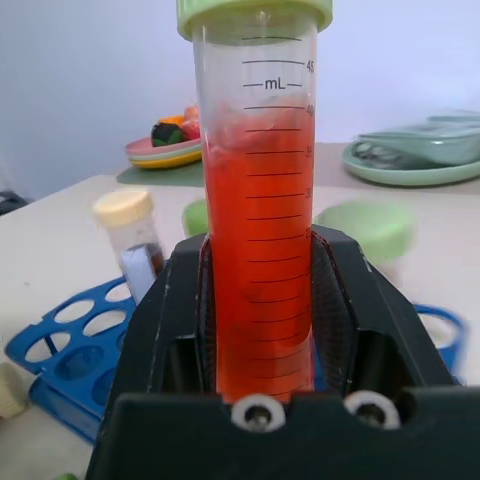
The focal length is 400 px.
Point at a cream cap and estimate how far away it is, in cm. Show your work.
Position in the image: (121, 207)
Edge pixels: (97, 216), (150, 196)
Span in the image = sqrt((150 - 97)^2 + (216 - 196)^2) = 57 px
Real span: about 3.2 cm
Distance = focal length * real span / span in the image = 400 * 3.2 / 57 = 22.5 cm
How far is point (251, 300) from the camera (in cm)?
9.3
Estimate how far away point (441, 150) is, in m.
0.44
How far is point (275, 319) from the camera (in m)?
0.09
